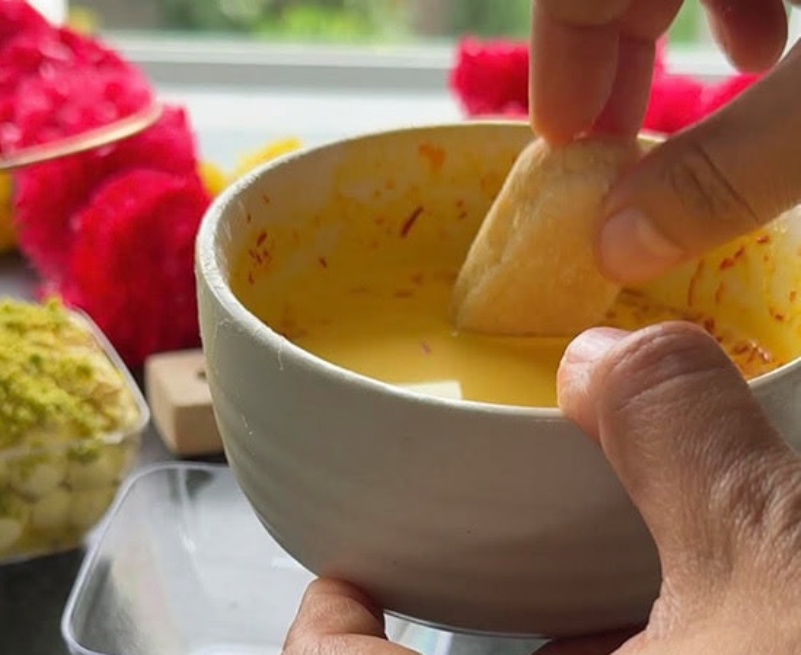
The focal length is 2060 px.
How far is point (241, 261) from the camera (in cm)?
45.7
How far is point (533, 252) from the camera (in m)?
0.451
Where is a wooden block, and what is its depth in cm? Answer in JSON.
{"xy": [182, 402], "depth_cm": 52.9}
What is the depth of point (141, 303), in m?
0.561
